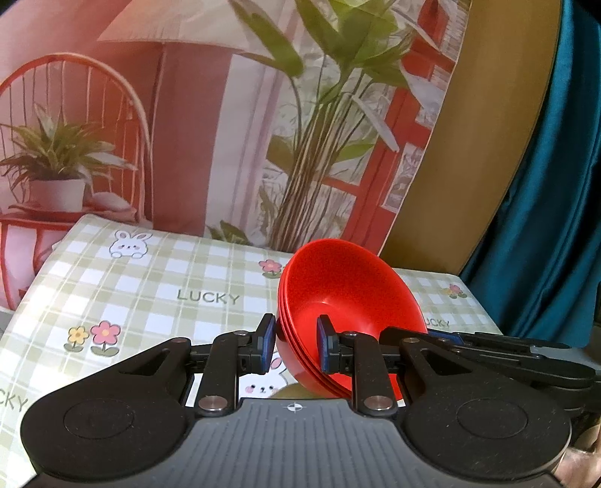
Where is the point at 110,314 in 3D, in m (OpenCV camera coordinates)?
(-0.255, 0.087, 0.313)

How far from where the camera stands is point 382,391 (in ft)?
0.20

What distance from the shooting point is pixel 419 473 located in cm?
3.5

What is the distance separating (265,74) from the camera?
15.83 inches

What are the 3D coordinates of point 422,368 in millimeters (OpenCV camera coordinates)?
(36, 34, 70)

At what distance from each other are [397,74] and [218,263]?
47.7 cm

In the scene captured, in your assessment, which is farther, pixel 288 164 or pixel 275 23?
pixel 288 164

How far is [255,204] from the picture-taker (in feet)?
1.83

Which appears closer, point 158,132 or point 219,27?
point 219,27

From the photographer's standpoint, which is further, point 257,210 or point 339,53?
point 257,210

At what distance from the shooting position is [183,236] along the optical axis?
0.52 m

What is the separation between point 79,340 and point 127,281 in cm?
13.2

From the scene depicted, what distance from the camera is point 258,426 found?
0.168 ft

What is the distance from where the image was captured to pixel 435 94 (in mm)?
439

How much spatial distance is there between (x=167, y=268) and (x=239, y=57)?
0.37m

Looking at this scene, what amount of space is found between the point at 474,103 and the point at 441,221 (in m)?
0.32

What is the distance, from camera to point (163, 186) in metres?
0.51

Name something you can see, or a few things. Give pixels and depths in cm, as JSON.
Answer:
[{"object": "checked tablecloth", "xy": [149, 292], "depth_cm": 36.9}]
